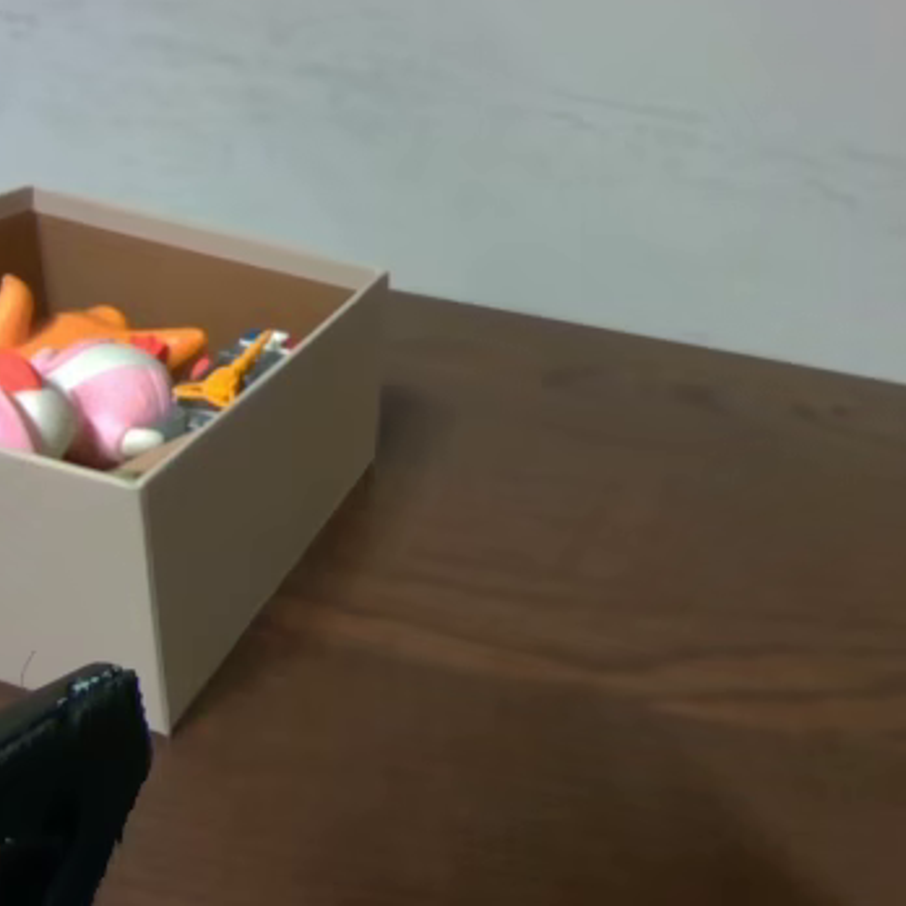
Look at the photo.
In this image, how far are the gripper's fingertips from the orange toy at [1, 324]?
0.332 meters.
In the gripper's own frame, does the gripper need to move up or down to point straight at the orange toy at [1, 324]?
Down.
